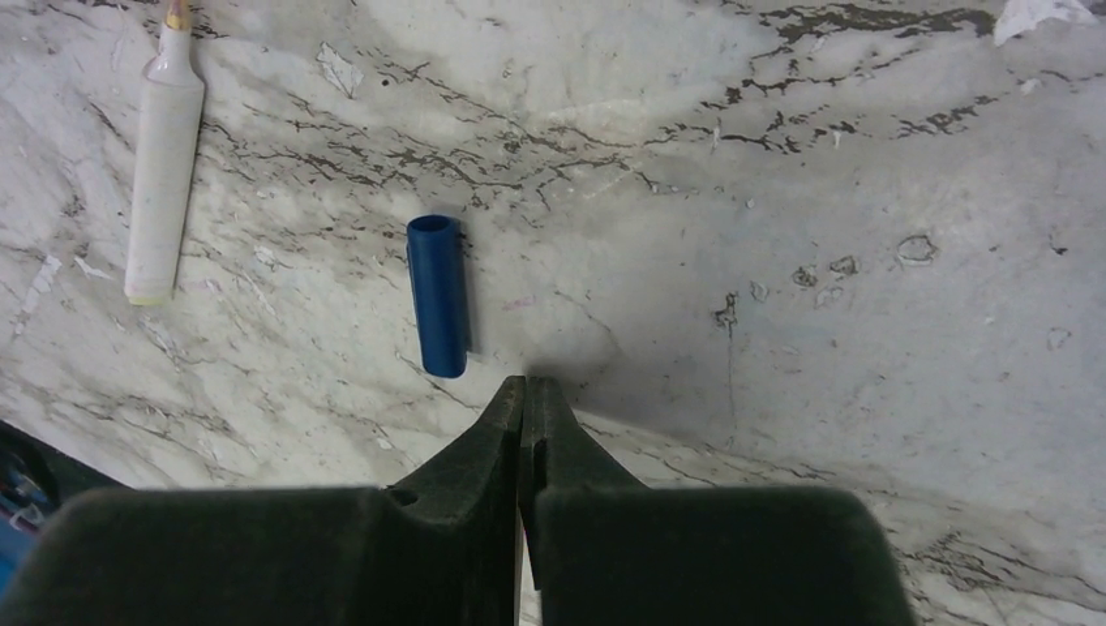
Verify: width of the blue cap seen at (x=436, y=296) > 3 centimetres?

Nope

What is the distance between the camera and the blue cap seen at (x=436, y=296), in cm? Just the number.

13.6

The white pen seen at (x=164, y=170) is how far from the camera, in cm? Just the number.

14.9

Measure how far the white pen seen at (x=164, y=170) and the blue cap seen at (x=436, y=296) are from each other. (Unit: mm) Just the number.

84

